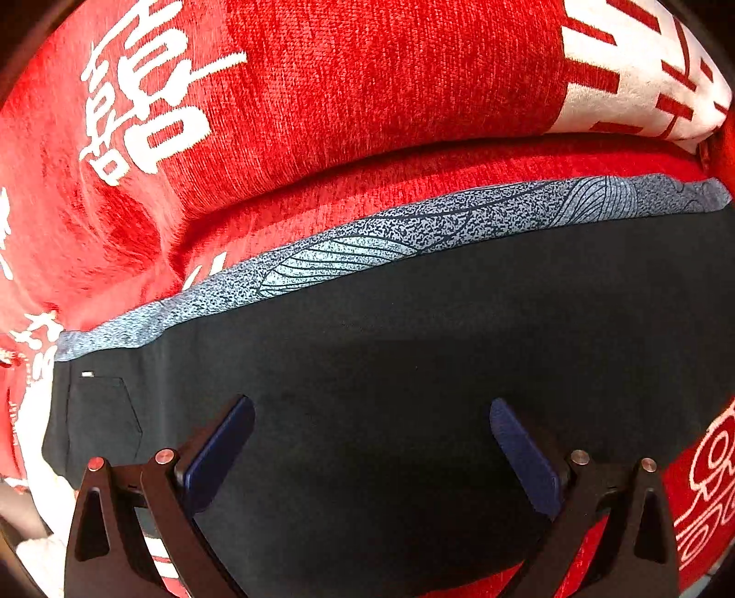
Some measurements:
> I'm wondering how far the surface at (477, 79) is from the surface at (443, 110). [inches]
My estimate is 1.1 inches.
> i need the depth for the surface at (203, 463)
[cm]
Close to 6.6 centimeters.
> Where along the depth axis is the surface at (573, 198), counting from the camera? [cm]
Somewhere near 10.8 centimeters.
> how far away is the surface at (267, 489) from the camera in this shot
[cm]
12.0 centimeters.
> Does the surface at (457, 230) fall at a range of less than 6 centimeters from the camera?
no
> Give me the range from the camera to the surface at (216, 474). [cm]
I'd estimate 7.2 centimeters.
